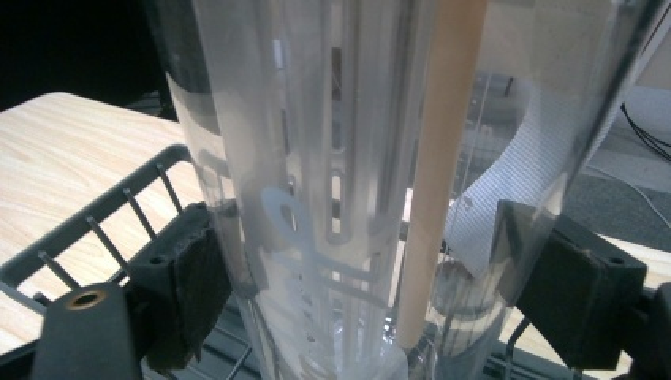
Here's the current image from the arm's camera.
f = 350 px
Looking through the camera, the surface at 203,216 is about 0.08m away.
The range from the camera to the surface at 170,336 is 0.07m.
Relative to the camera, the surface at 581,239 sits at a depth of 0.07m.
